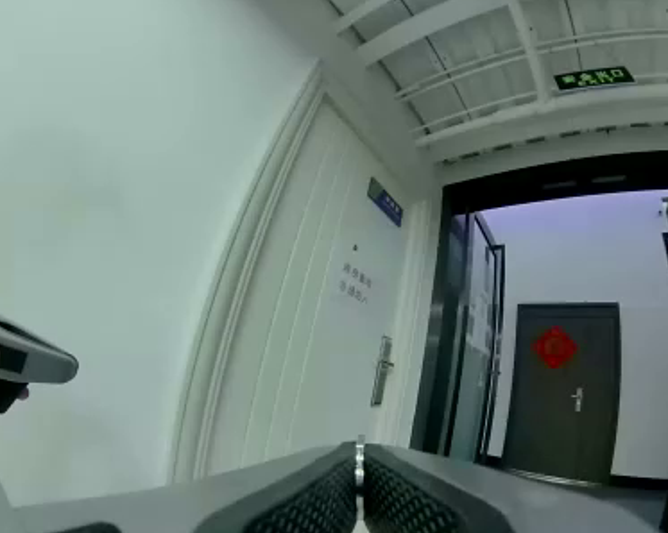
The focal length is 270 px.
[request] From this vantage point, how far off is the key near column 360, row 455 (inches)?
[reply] 3.4 in from the camera.
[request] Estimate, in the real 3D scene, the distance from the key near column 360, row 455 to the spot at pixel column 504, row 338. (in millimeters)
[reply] I'd say 3988 mm.
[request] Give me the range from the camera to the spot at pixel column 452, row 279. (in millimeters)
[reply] That's 1570 mm.
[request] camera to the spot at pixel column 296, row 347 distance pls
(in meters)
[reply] 0.858 m.
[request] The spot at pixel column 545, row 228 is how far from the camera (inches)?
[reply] 133.2 in.
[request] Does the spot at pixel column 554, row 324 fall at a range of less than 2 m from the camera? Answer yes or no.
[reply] No
